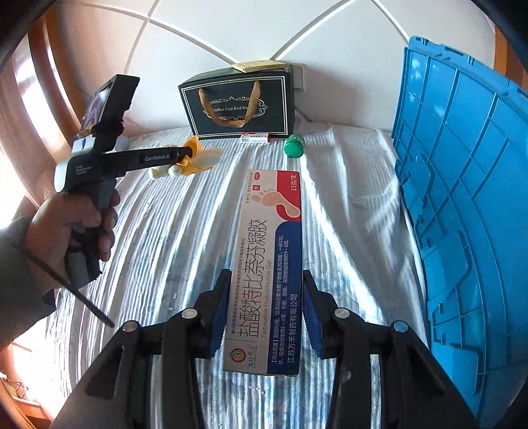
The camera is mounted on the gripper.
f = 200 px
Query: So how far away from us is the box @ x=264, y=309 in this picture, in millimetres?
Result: 99
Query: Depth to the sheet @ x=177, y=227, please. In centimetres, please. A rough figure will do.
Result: 36
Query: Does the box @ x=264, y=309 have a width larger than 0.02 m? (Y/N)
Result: Y.
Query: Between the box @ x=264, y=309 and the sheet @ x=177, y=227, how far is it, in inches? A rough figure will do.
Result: 12
